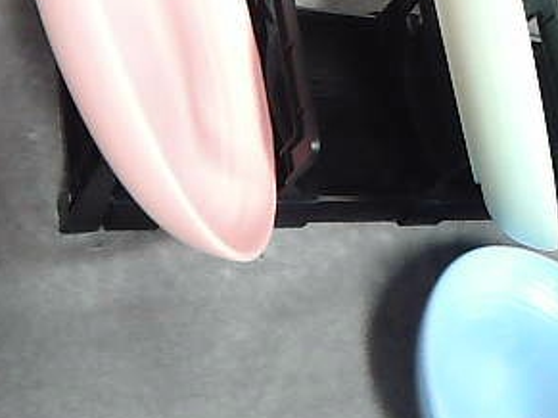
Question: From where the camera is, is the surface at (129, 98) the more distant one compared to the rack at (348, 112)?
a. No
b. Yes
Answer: a

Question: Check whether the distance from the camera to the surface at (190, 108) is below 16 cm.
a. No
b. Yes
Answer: a

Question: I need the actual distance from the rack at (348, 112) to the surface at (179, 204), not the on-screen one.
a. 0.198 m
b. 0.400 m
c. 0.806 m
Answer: a

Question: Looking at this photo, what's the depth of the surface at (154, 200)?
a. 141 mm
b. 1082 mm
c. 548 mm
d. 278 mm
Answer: d

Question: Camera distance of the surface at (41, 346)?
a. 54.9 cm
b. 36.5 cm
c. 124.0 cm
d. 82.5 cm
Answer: b

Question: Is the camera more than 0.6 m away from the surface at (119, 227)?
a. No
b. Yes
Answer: a

